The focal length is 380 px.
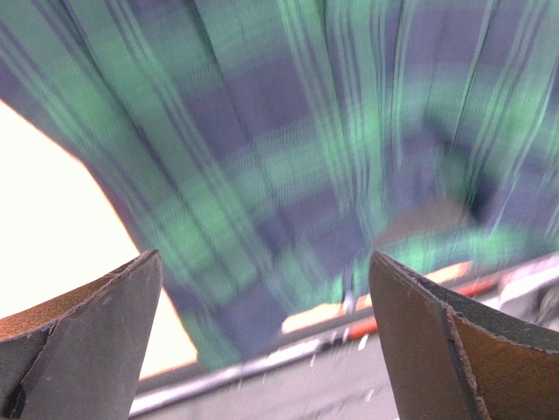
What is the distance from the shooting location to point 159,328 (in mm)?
259

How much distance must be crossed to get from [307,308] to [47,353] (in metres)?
0.246

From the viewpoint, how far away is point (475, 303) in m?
0.095

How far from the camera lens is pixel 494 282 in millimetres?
375

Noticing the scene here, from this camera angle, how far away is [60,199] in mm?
209

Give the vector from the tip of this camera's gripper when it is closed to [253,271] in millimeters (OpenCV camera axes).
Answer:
(-13, 24, 122)

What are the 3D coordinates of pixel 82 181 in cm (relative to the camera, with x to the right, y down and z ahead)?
(-11.2, -1.6, 21.0)

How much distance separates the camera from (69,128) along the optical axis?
199 millimetres

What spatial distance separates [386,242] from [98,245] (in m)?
0.213

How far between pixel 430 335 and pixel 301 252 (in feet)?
0.616

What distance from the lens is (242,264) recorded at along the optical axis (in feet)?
0.872

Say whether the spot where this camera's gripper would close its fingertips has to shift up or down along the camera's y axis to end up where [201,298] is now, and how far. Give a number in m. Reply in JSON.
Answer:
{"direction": "down", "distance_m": 0.042}

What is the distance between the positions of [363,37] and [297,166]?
8.9 centimetres

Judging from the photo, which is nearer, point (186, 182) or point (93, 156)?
point (93, 156)

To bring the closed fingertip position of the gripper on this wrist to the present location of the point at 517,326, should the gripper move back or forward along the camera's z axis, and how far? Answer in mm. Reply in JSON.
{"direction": "back", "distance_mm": 69}

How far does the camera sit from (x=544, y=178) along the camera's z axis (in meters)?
0.310

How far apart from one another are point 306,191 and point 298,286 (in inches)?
3.00

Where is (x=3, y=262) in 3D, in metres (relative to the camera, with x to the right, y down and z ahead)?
(-0.158, 0.030, 0.208)

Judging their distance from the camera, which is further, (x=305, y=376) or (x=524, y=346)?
(x=305, y=376)

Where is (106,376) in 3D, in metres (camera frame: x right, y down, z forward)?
(-0.045, 0.043, 0.095)

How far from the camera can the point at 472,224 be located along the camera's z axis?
0.331m

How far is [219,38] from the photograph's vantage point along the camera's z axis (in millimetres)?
211

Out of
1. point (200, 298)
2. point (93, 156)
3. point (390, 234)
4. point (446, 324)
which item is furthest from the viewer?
point (390, 234)

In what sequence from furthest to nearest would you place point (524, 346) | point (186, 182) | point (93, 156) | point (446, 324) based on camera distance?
point (186, 182) → point (93, 156) → point (446, 324) → point (524, 346)

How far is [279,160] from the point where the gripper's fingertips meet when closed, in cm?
11.4

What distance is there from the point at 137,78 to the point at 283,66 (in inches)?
3.37

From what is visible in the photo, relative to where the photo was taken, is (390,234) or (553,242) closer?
(390,234)
